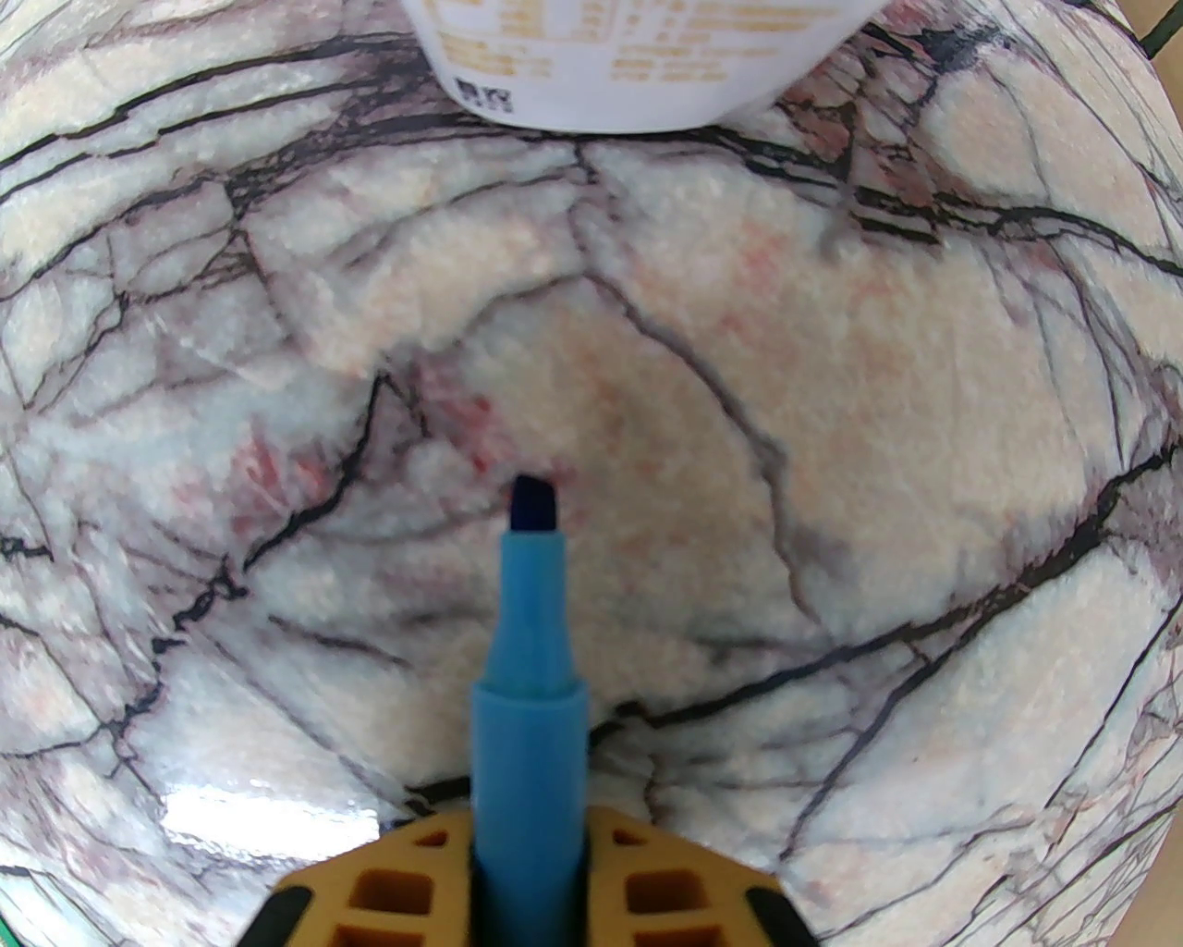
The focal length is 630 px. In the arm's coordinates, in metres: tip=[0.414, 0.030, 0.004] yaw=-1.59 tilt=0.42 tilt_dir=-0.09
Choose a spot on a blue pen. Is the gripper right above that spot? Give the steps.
Blue pen: at (531, 695)
Spot straight below the gripper: (546, 787)
Error right in the image ~ -0.002 m
Error up in the image ~ 0.026 m
Image right, in the arm's axes = (cos(yaw), sin(yaw)) = (cos(-1.59), sin(-1.59)) = (-0.019, -1.000)
Image up, in the arm's axes = (-sin(yaw), cos(yaw)) = (1.000, -0.019)
Move = error right * image right + error up * image up = -0.002 * (-0.019, -1.000) + 0.026 * (1.000, -0.019) = (0.026, 0.002) m
New position = tip + move = (0.414, 0.030) + (0.026, 0.002) = (0.440, 0.032) m
Distance to move = sqrt(0.026**2 + 0.002**2) = 0.026 m
Lined up (within 0.02 m)? 0.026 >= 0.02, so no
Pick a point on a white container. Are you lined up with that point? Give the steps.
White container: at (597, 67)
Spot straight below the gripper: (546, 787)
Error right in the image ~ 0.007 m
Error up in the image ~ 0.103 m
Image right, in the arm's axes = (cos(yaw), sin(yaw)) = (cos(-1.59), sin(-1.59)) = (-0.019, -1.000)
Image up, in the arm's axes = (-sin(yaw), cos(yaw)) = (1.000, -0.019)
Move = error right * image right + error up * image up = 0.007 * (-0.019, -1.000) + 0.103 * (1.000, -0.019) = (0.103, -0.009) m
New position = tip + move = (0.414, 0.030) + (0.103, -0.009) = (0.517, 0.021) m
Distance to move = sqrt(0.103**2 + (-0.009)**2) = 0.103 m
Lined up (within 0.02 m)? 0.103 >= 0.02, so no
